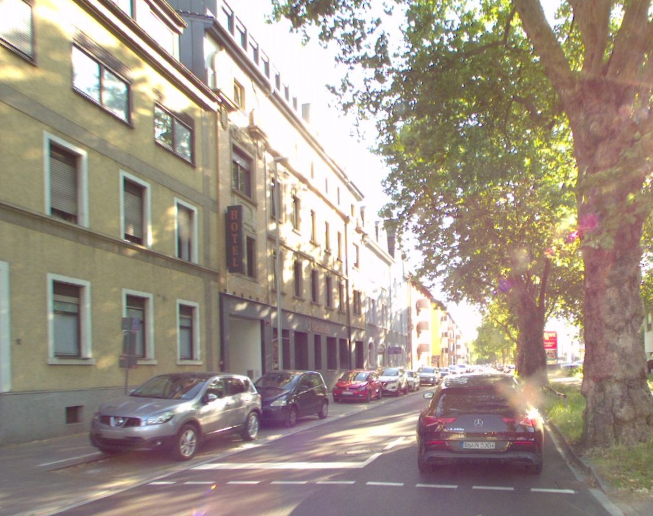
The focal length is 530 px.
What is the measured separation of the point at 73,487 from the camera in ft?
25.5

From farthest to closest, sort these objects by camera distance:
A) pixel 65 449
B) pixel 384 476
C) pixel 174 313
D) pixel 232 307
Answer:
pixel 232 307
pixel 174 313
pixel 65 449
pixel 384 476

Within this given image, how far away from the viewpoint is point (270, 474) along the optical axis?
25.8 feet

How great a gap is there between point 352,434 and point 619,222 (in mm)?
7541

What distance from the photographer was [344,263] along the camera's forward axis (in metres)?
36.8

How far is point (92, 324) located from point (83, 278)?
117 cm

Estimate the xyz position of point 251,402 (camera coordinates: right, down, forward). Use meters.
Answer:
(-1.69, 3.29, 12.19)

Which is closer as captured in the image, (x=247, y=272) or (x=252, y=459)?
(x=252, y=459)

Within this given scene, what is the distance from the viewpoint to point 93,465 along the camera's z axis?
375 inches

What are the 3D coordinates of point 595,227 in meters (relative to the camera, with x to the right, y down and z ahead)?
(3.77, -0.43, 7.26)

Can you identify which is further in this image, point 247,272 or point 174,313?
point 247,272

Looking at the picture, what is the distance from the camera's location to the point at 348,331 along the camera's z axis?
36192 mm

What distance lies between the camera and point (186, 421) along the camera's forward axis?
9852mm

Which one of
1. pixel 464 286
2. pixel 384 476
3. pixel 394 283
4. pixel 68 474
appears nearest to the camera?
pixel 384 476

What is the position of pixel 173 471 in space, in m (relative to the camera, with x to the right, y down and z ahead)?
(-2.55, 3.53, 8.82)

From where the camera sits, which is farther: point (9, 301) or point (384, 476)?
point (9, 301)

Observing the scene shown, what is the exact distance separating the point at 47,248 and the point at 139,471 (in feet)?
22.5

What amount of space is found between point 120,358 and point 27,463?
17.6 ft

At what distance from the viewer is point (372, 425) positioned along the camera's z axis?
536 inches

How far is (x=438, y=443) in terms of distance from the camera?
21.1 ft

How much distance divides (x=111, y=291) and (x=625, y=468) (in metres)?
13.4

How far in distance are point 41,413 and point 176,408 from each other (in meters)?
4.78

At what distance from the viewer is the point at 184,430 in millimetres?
9758
